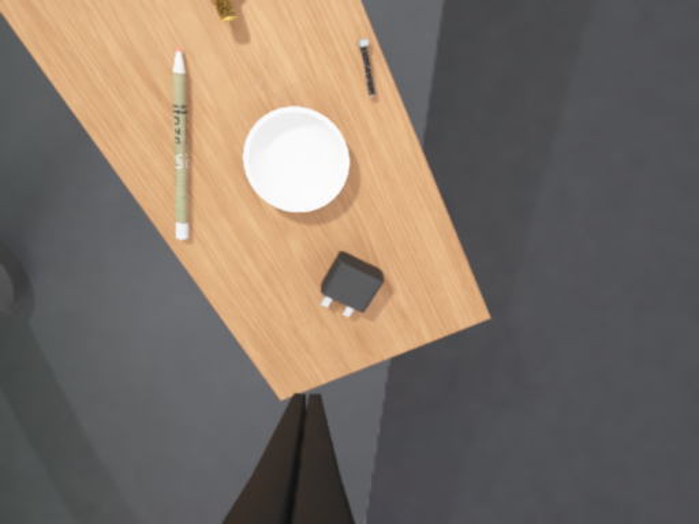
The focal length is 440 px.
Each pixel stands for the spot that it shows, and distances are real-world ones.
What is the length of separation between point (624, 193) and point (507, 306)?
425mm

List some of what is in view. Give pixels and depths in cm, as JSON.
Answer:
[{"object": "bolt", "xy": [366, 64], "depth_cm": 32.1}, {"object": "pen", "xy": [180, 145], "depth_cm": 34.2}, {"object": "plug", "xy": [351, 283], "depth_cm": 37.7}, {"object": "bowl", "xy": [295, 158], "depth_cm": 35.3}]

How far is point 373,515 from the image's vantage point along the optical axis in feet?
5.549

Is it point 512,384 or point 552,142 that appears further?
point 512,384

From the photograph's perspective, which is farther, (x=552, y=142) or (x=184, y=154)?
(x=552, y=142)

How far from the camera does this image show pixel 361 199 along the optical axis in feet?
1.222

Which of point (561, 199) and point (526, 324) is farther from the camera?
point (526, 324)

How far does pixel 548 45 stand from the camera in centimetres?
100.5

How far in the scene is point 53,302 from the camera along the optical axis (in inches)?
16.23

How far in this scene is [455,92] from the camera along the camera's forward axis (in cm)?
104.5

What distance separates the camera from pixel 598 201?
3.821 feet

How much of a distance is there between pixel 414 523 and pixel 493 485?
0.348 m

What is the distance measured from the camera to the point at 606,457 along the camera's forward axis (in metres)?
1.574

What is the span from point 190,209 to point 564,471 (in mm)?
1722

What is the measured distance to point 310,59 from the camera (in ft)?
1.069

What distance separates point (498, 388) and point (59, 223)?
1353 mm

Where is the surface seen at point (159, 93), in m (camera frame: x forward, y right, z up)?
(0.335, -0.143, 0.127)

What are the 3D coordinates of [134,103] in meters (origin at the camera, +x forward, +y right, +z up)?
(0.337, -0.163, 0.121)
